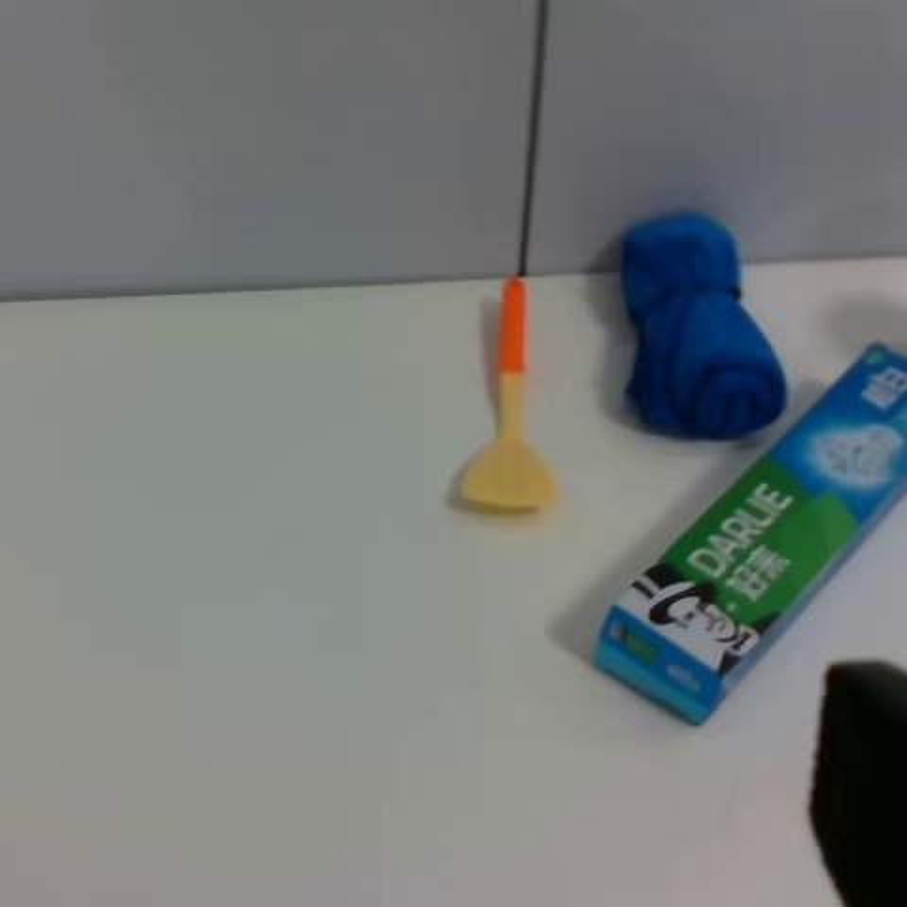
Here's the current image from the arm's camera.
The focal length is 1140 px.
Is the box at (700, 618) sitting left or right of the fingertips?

right

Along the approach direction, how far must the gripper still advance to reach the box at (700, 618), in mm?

332

